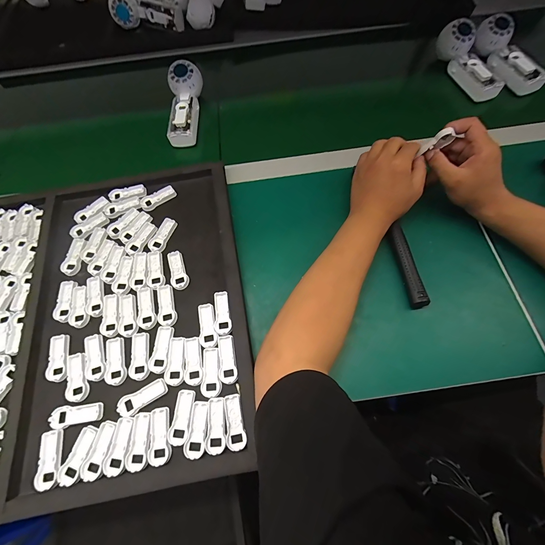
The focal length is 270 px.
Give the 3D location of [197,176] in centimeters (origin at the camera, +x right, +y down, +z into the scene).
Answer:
(-12.1, -15.5, 44.3)

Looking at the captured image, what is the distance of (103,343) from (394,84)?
29.37 inches

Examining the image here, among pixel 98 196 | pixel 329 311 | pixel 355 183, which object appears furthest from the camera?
pixel 98 196

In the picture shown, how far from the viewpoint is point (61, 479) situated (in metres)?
0.293

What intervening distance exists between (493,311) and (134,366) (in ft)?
1.507

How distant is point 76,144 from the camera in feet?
2.406

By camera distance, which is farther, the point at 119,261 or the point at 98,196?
the point at 98,196

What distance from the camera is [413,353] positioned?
0.347 meters

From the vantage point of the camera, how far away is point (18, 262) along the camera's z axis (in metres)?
0.397

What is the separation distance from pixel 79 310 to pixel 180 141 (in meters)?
0.322

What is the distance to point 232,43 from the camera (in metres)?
0.620

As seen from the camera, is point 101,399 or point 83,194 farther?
point 83,194

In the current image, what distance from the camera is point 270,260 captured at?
0.406 metres

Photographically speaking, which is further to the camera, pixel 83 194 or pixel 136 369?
pixel 83 194

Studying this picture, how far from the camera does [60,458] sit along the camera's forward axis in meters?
0.303

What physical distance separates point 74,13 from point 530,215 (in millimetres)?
1032

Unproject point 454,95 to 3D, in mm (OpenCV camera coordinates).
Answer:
(362, -353, 546)

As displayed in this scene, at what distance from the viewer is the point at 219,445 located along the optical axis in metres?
0.304

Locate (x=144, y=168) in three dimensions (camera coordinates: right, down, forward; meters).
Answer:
(-0.372, -0.303, 0.799)

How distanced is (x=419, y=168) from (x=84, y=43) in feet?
2.437

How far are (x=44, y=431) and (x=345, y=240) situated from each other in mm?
416

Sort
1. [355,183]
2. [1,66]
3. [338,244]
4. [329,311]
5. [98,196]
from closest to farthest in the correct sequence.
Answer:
1. [329,311]
2. [338,244]
3. [355,183]
4. [98,196]
5. [1,66]

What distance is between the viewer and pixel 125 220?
41.8cm
